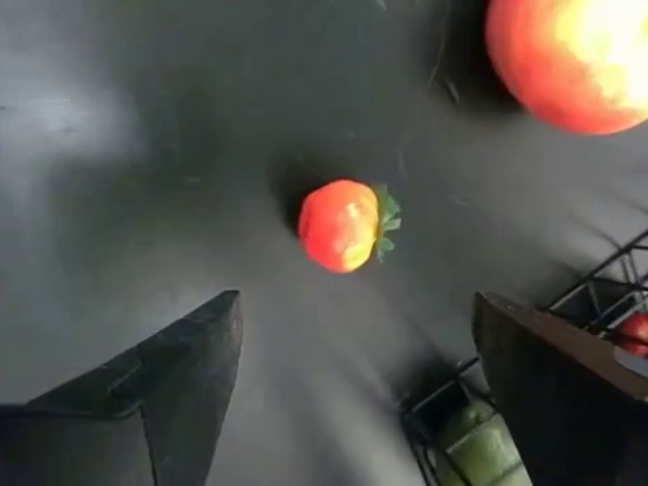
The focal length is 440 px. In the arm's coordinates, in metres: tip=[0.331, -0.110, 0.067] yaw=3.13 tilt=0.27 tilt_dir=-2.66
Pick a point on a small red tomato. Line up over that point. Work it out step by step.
Small red tomato: at (348, 211)
Where the gripper would land: (323, 260)
Error right in the picture ≈ 0.009 m
Error up in the picture ≈ 0.018 m
Picture right, in the arm's axes = (cos(yaw), sin(yaw)) = (cos(3.13), sin(3.13)) = (-1.000, 0.012)
Picture up, in the arm's axes = (-sin(yaw), cos(yaw)) = (-0.012, -1.000)
Move = error right × picture right + error up × picture up = 0.009 × (-1.000, 0.012) + 0.018 × (-0.012, -1.000) = (-0.009, -0.018) m
Goal = tip + move = (0.331, -0.110) + (-0.009, -0.018) = (0.322, -0.128) m
Distance to move = √((-0.009)² + (-0.018)²) = 0.02012 m
Lined up already (within 0.02 m)? 0.02012 ≥ 0.02, so no
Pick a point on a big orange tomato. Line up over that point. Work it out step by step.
Big orange tomato: at (597, 60)
Where the gripper would land: (323, 260)
Error right in the picture ≈ 0.082 m
Error up in the picture ≈ 0.068 m
Picture right, in the arm's axes = (cos(yaw), sin(yaw)) = (cos(3.13), sin(3.13)) = (-1.000, 0.012)
Picture up, in the arm's axes = (-sin(yaw), cos(yaw)) = (-0.012, -1.000)
Move = error right × picture right + error up × picture up = 0.082 × (-1.000, 0.012) + 0.068 × (-0.012, -1.000) = (-0.083, -0.067) m
Goal = tip + move = (0.331, -0.110) + (-0.083, -0.067) = (0.248, -0.177) m
Distance to move = √((-0.083)² + (-0.067)²) = 0.107 m
Lined up already (within 0.02 m)? 0.107 ≥ 0.02, so no
